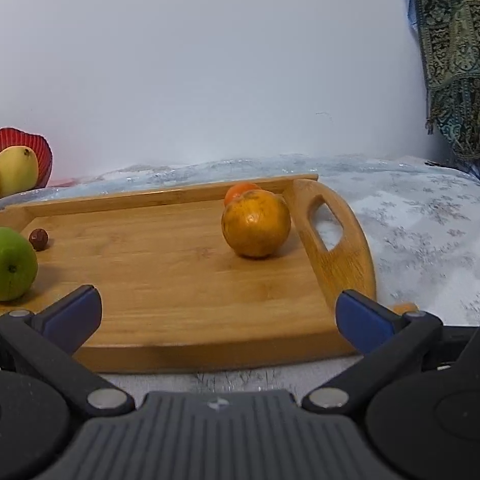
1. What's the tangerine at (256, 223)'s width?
5.2 cm
